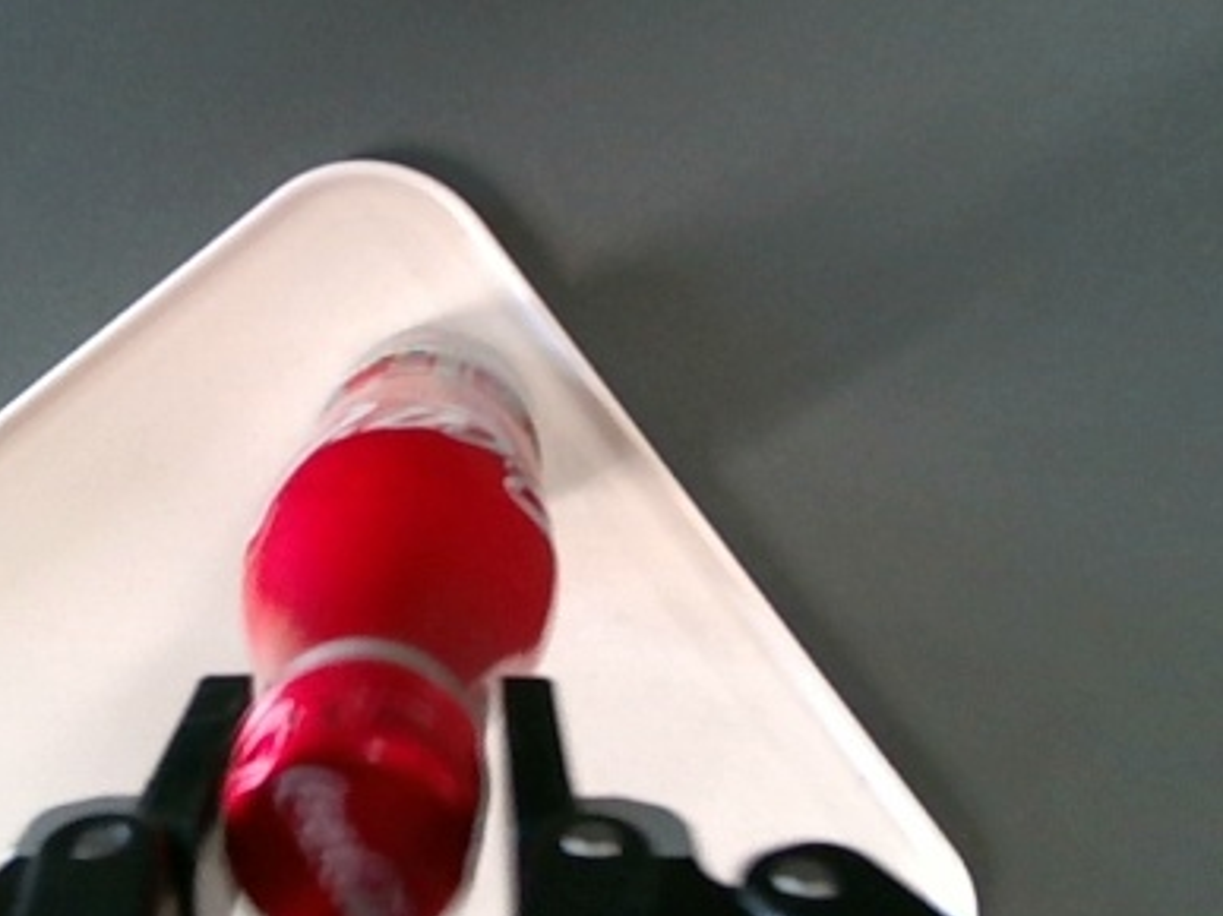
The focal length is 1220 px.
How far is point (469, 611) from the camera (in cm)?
15.9
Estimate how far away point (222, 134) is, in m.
0.293
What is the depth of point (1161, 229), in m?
0.277
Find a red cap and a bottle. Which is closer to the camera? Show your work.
Red cap: at (352, 784), depth ≈ 12.0 cm
Bottle: at (402, 548), depth ≈ 16.3 cm
Depths: 12.0 < 16.3
Closer to the camera: red cap
